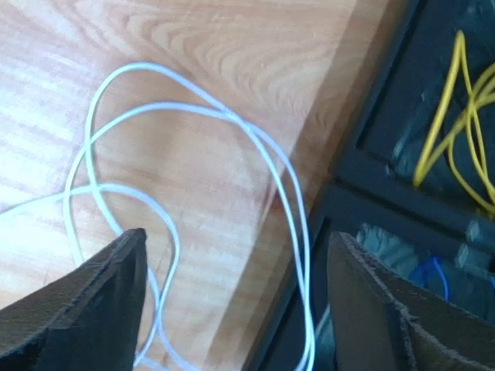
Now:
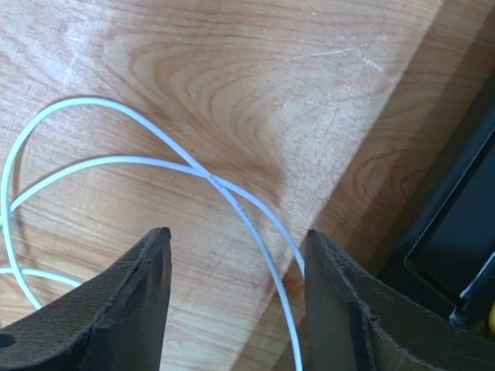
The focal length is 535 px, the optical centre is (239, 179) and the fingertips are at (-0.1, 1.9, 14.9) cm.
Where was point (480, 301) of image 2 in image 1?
[405, 165]
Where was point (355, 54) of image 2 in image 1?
[308, 31]
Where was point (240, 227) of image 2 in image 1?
[244, 154]
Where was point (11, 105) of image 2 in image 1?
[91, 71]
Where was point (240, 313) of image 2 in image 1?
[247, 221]
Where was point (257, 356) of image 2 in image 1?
[262, 258]
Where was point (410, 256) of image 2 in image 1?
[357, 145]
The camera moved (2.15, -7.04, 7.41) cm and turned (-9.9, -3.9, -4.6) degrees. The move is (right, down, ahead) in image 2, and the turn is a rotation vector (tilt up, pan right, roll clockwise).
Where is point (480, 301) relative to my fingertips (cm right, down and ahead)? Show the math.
Match in image 1: (405, 165)
Lens distortion: small
With the camera's turn undone = (405, 165) rotated by (9.9, 3.9, 4.6) degrees = (454, 85)
Disparity in y = 85 − 301 = -216 px
Pixels from centre = 85 − 179 = -94 px
Depth = (focal length × move down − pixels from centre × move ahead) / disparity = (535 × (-7.04) − (-94) × 7.41) / (-216) = (-3766.4 − (-696.54)) / (-216) = -3069.86 / (-216) = 14.2 cm
Right of the camera = (x − centre x) × depth / focal length = (480 − 239) × 14.2 / 535 = 6.4 cm
Down from the camera = (y − centre y) × depth / focal length = (301 − 179) × 14.2 / 535 = 3.2 cm
Offset = (right, down, depth) − fingertips = (6.4, 3.2, 14.2) − (-0.1, 1.9, 14.9) = (6.5, 1.3, -0.7) cm
Between the fingers? no
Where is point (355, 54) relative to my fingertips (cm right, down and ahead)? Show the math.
Match in image 1: (308, 31)
Lens distortion: small
With the camera's turn undone = (308, 31) rotated by (9.9, 3.9, 4.6) degrees = (368, -69)
Disparity in y = -69 − 54 = -123 px
Pixels from centre = -69 − 179 = -248 px
Depth = (focal length × move down − pixels from centre × move ahead) / disparity = (535 × (-7.04) − (-248) × 7.41) / (-123) = (-3766.4 − (-1837.68)) / (-123) = -1928.72 / (-123) = 15.7 cm
Right of the camera = (x − centre x) × depth / focal length = (355 − 239) × 15.7 / 535 = 3.4 cm
Down from the camera = (y − centre y) × depth / focal length = (54 − 179) × 15.7 / 535 = -3.7 cm
Offset = (right, down, depth) − fingertips = (3.4, -3.7, 15.7) − (-0.1, 1.9, 14.9) = (3.5, -5.6, 0.8) cm
Between the fingers? no
